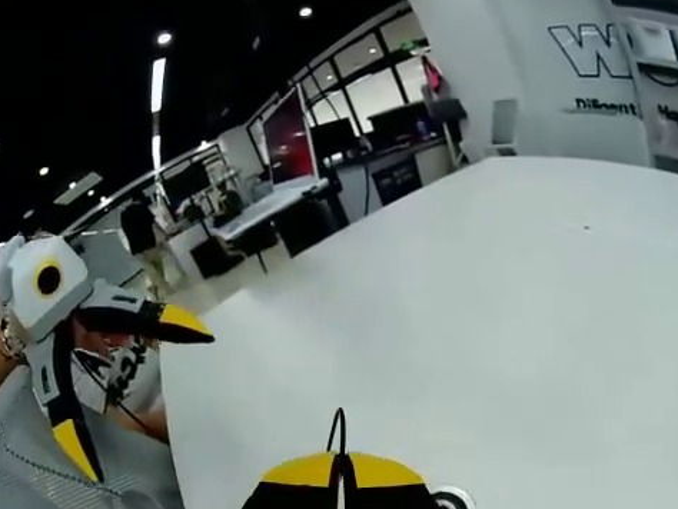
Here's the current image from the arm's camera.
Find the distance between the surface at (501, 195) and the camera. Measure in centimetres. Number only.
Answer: 57.7
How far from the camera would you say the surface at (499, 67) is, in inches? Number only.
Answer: 64.3
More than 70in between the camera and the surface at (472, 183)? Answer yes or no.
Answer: no
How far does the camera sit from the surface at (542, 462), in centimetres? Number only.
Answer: 12.0
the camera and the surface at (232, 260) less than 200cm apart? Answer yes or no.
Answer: no
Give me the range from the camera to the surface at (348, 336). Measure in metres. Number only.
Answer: 0.315
